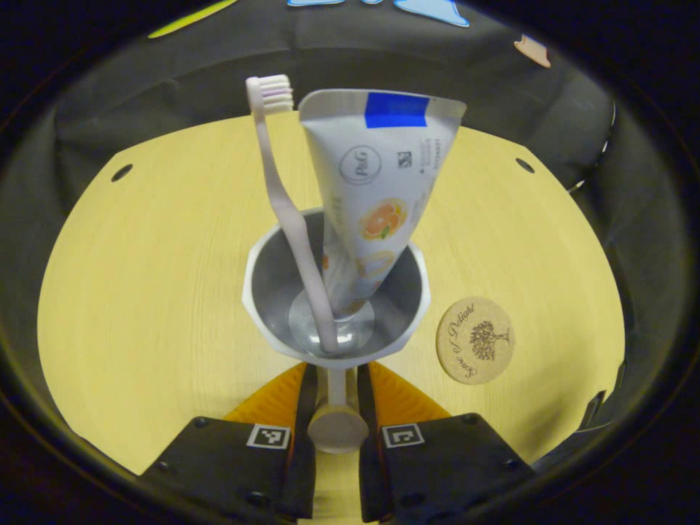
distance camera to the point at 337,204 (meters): 0.067
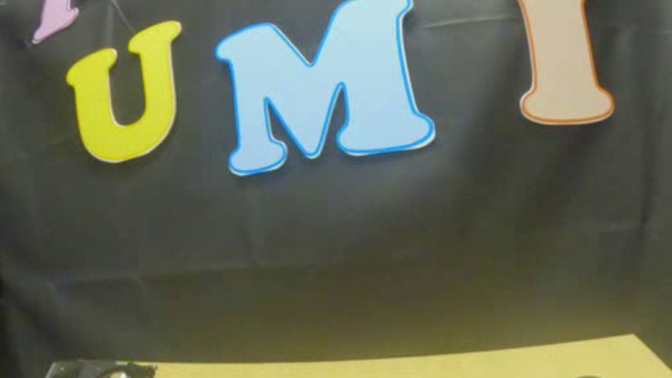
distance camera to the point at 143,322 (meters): 0.802
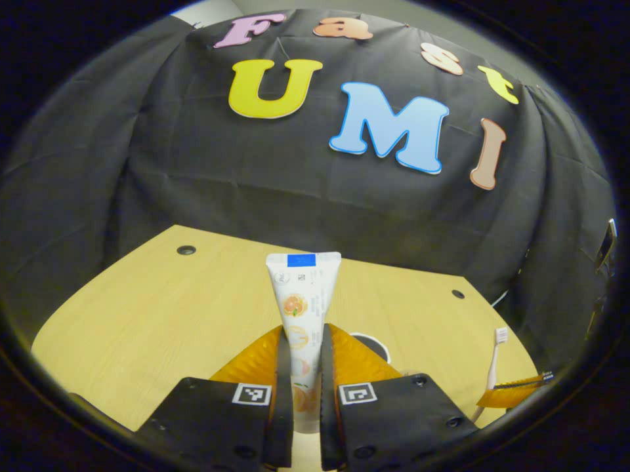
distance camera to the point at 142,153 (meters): 0.548
